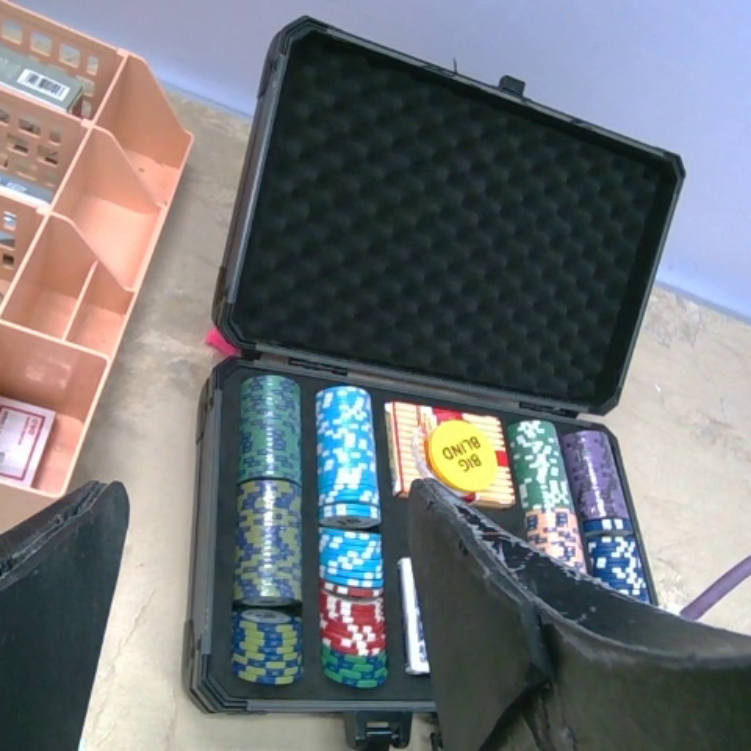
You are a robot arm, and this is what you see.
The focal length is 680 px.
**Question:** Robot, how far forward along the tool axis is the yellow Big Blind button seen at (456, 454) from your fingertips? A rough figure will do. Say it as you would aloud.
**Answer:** Eighteen centimetres

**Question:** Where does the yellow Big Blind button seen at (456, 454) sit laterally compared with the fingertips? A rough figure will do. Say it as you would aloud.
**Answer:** Eleven centimetres right

